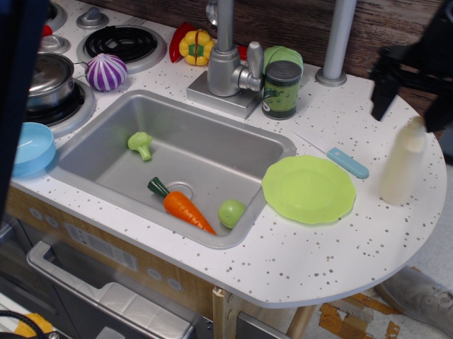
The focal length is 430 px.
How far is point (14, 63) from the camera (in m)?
0.12
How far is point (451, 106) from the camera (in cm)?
37.1
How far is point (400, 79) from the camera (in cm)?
36.0
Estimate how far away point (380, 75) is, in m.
0.37
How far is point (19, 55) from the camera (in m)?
0.12
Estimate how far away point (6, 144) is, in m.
0.13
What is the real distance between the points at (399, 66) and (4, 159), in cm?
32.8
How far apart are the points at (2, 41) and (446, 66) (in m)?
0.33
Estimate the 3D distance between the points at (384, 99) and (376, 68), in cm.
2.8
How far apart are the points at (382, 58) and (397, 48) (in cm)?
1.5
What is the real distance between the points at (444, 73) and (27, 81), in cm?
33.0
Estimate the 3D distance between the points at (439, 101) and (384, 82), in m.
0.07
